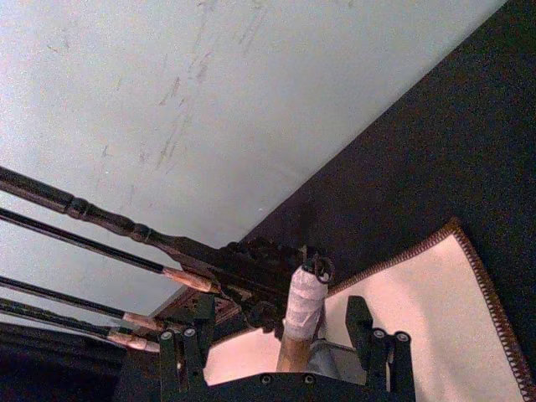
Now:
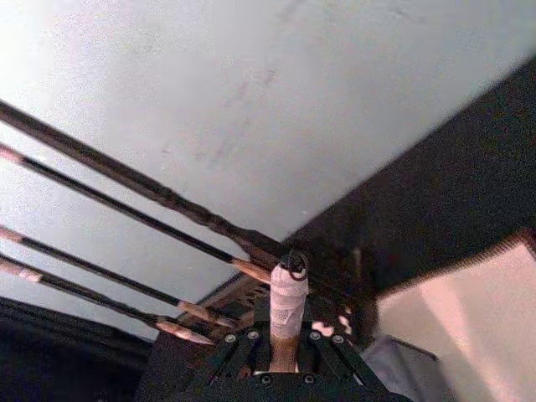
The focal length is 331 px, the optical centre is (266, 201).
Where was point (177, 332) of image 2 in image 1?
[131, 343]
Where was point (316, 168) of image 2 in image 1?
[265, 164]
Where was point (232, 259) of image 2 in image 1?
[163, 269]
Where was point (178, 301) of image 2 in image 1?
[123, 314]
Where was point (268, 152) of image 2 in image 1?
[213, 150]
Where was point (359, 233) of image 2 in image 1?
[310, 228]
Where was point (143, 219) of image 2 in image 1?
[56, 234]
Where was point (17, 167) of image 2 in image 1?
out of view
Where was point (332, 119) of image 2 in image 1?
[273, 112]
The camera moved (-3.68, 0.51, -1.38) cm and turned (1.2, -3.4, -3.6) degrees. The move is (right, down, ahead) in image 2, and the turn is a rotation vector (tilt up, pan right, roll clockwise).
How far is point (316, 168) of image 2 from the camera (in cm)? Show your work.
Same point in image 1: (265, 164)
Lens distortion: small
With the camera's turn undone = (265, 164) rotated by (-1.2, 3.4, 3.6) degrees = (287, 172)
Parallax in x = 287 - 316 = -29 px
Pixels from centre = 287 - 266 = 21 px
Depth = (focal length * move right - pixels from centre * move ahead) / parallax = (331 * (-3.68) - 21 * (-1.38)) / (-29) = (-1218.08 - (-28.98)) / (-29) = -1189.1 / (-29) = 41.0 cm
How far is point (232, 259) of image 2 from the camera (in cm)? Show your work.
Same point in image 1: (163, 269)
Lens distortion: small
With the camera's turn undone = (163, 269) rotated by (-1.2, 3.4, 3.6) degrees = (180, 269)
Parallax in x = 180 - 232 = -52 px
Pixels from centre = 180 - 266 = -86 px
Depth = (focal length * move right - pixels from centre * move ahead) / parallax = (331 * (-3.68) - (-86) * (-1.38)) / (-52) = (-1218.08 - 118.68) / (-52) = -1336.76 / (-52) = 25.7 cm
